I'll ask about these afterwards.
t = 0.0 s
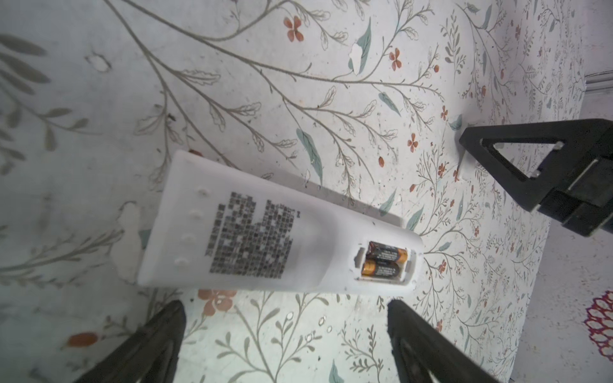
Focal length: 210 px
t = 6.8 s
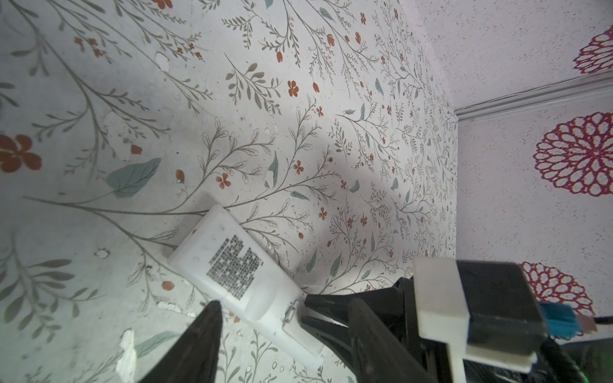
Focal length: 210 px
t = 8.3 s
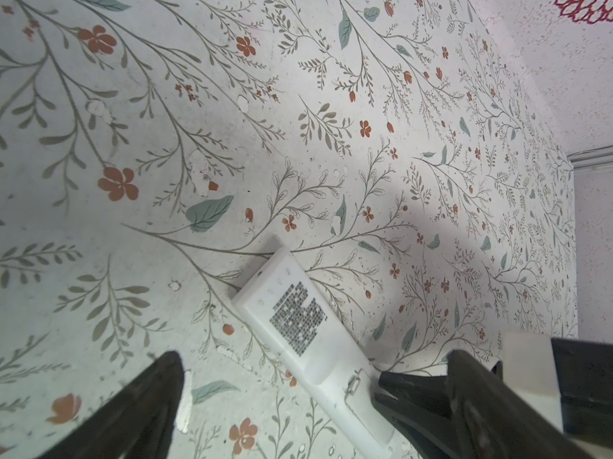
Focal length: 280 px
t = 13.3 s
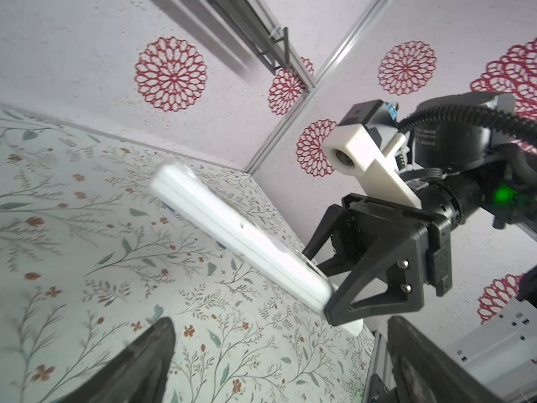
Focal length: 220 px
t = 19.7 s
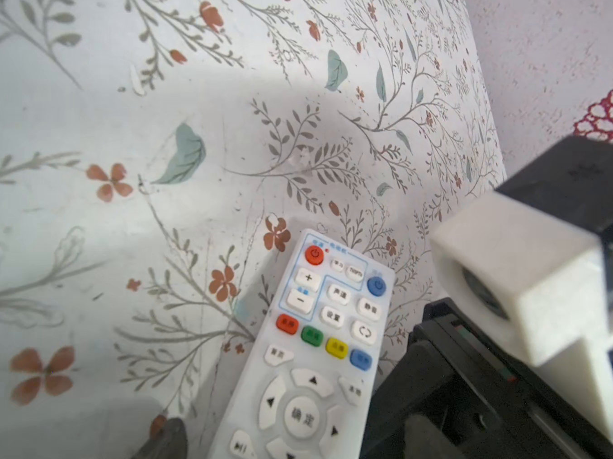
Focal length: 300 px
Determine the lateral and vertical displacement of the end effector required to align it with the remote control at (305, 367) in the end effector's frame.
Right by 0.003m, up by 0.004m

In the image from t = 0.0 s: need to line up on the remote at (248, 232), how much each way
Left by 0.016m, up by 0.031m

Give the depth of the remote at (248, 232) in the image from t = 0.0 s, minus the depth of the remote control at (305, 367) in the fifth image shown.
-0.020m

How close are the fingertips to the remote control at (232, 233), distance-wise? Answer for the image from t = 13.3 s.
~0.048m

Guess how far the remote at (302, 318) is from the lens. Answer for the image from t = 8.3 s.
~0.191m

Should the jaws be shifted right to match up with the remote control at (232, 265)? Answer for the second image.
Nope

